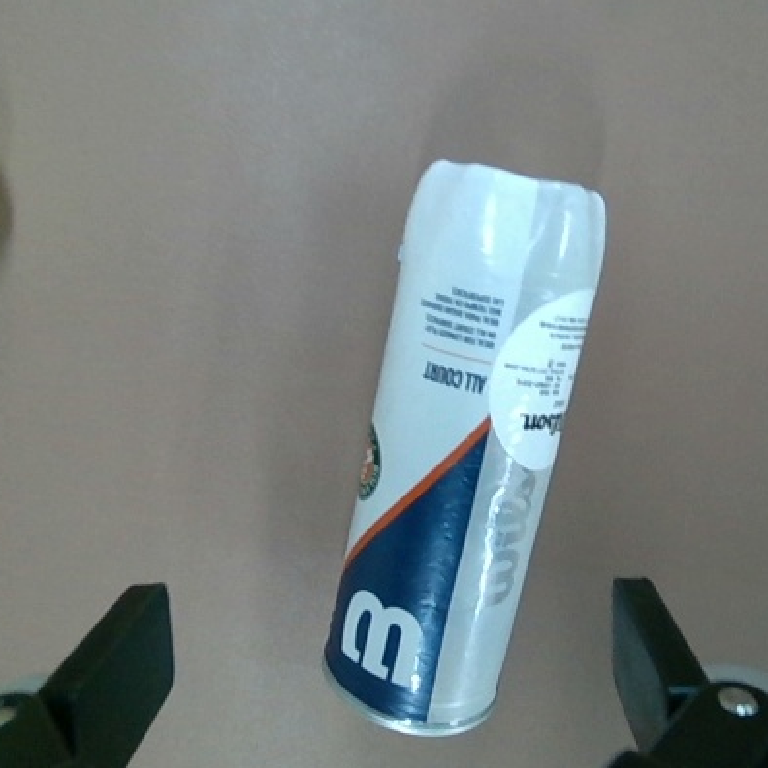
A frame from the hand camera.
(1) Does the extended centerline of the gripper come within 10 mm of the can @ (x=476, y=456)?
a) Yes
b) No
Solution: b)
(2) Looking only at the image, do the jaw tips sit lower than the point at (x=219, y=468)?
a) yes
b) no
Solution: a)
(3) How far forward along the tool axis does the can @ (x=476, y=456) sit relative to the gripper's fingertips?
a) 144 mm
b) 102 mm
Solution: b)
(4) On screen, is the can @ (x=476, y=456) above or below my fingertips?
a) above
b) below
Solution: a)
